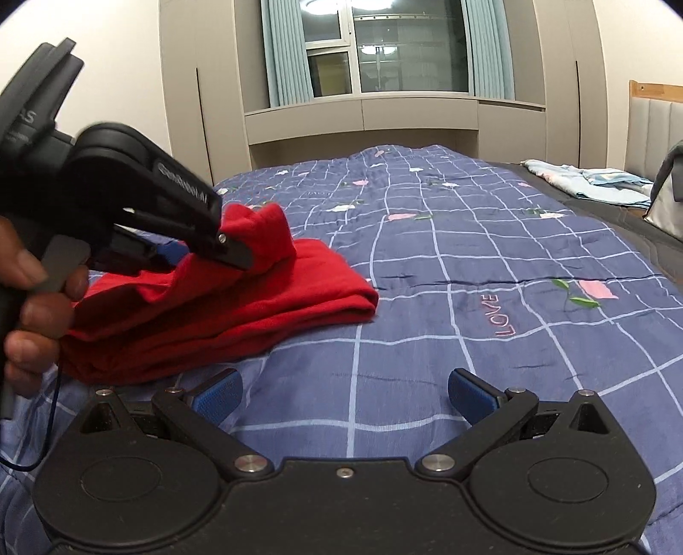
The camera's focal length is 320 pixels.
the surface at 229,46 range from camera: 135 centimeters
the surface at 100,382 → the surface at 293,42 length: 231 centimeters
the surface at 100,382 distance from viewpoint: 19 centimeters
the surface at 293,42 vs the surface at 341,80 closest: The surface at 293,42
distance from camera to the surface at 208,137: 164 centimeters
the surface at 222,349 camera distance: 21 centimeters
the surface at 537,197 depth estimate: 49 centimeters
